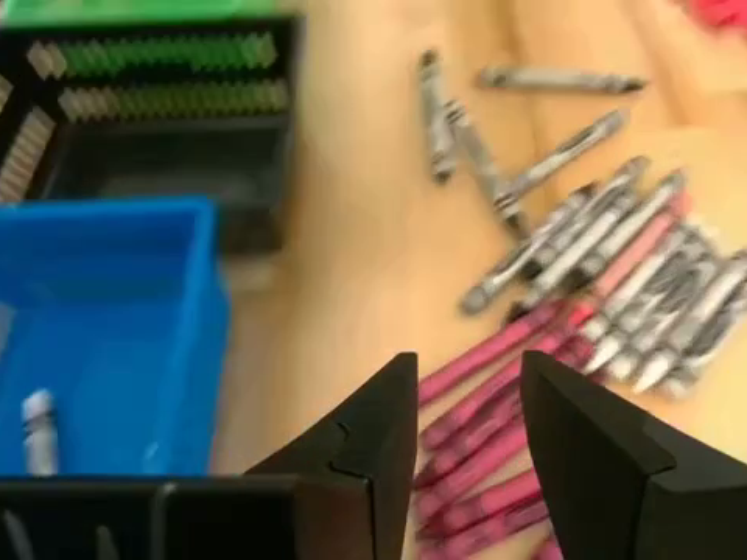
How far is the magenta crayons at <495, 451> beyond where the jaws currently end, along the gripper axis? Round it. About 5 cm
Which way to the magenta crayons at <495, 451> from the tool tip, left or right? Right
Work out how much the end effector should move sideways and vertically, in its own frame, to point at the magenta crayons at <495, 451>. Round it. 1 cm to the right, 7 cm down
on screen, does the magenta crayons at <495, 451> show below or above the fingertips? Below
